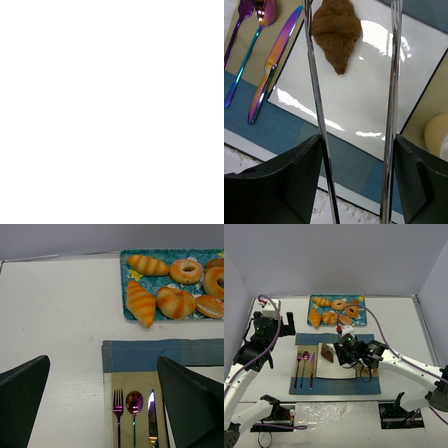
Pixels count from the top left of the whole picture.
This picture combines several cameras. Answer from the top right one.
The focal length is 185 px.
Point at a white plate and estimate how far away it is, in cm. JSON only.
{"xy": [372, 107], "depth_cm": 29.3}
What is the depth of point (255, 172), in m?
0.070
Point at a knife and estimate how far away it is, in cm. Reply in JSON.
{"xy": [274, 60], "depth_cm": 30.2}
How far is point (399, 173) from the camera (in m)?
0.117
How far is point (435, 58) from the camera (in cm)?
26.9
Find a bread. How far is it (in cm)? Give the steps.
Pixel: (336, 30)
Edges: (313, 37), (359, 37)
Span in pixels = 359 - 313 = 46 px
Physical span ≈ 6.5 cm
Depth = focal length · physical span / span in pixels = 185 · 6.5 / 46 = 26.1 cm
